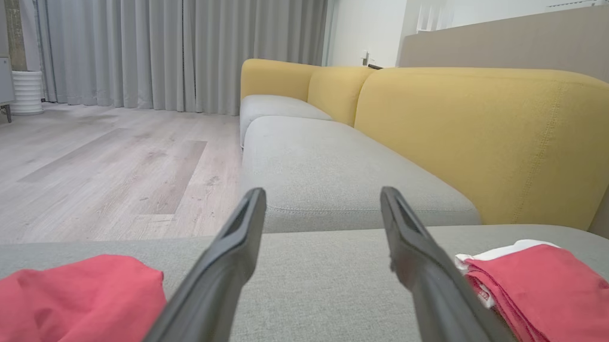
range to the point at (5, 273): 29.1 cm.
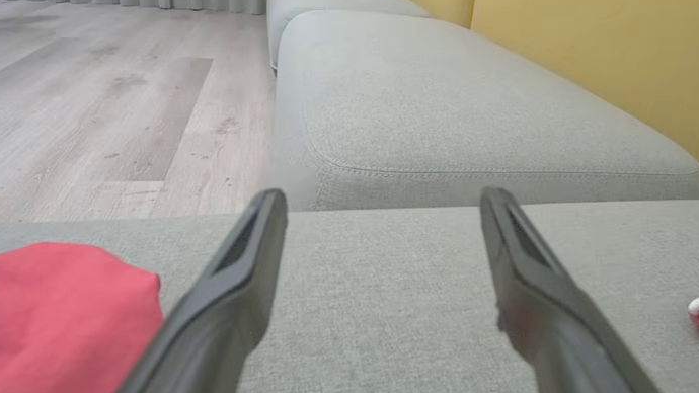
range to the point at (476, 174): 55.5 cm.
